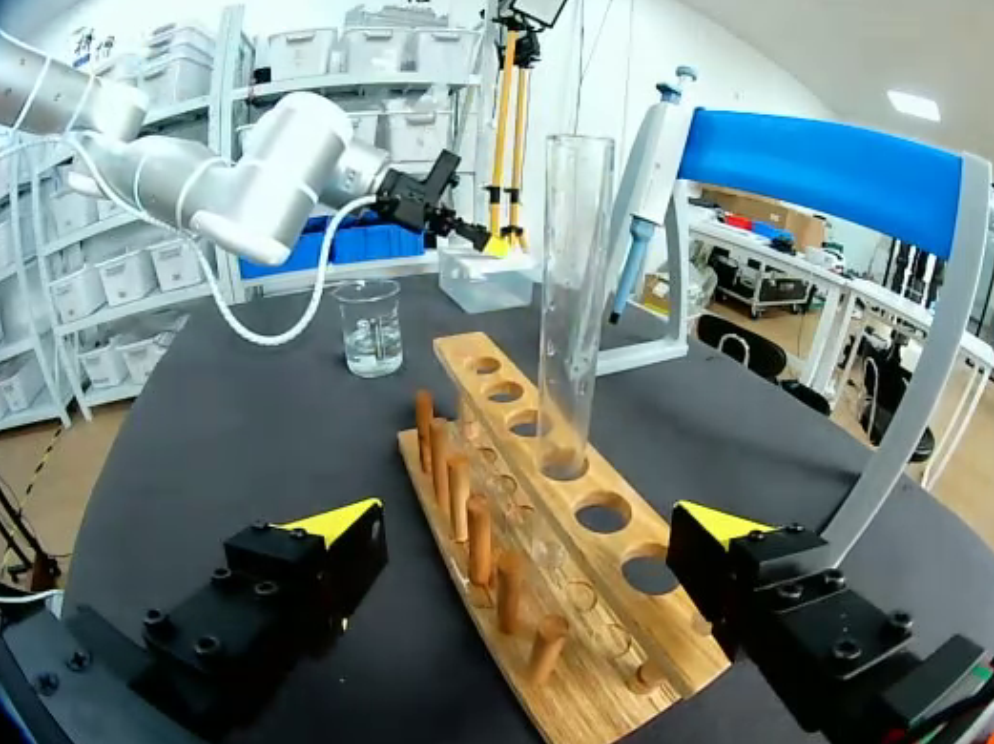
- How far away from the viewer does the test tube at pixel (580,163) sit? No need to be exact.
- 10 cm
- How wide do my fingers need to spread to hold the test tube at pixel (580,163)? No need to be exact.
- 2 cm
